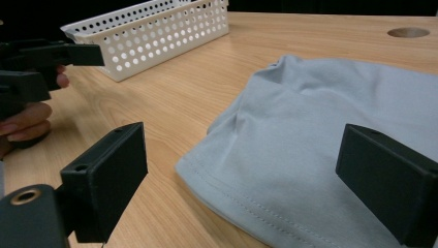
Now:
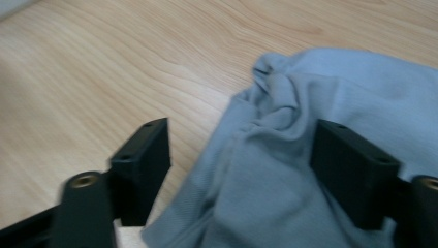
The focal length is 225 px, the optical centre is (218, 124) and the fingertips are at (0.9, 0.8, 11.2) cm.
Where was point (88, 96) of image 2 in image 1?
[176, 99]
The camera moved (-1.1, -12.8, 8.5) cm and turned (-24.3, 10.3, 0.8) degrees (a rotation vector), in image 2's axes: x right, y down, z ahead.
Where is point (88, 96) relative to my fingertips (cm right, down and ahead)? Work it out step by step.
Match in image 1: (176, 99)
Lens distortion: small
Without the rotation = (176, 99) rotated by (24.3, -10.3, -0.8) degrees = (120, -13)
Parallax in y = -13 - 96 = -109 px
Pixels from centre = -13 - 124 = -137 px
Depth = (focal length × move down - pixels from centre × move ahead) / parallax = (225 × (-12.8) - (-137) × 8.5) / (-109) = (-2880 - (-1164.5)) / (-109) = -1715.5 / (-109) = 15.7 cm
Right of the camera = (x - centre x) × depth / focal length = (88 - 218) × 15.7 / 225 = -9.1 cm
Down from the camera = (y - centre y) × depth / focal length = (96 - 124) × 15.7 / 225 = -2.0 cm
From the fingertips = (right, down, depth) - fingertips = (-9.1, -2.0, 15.7) - (0.9, 0.8, 11.2) = (-10.0, -2.8, 4.5) cm
Between the fingers? no
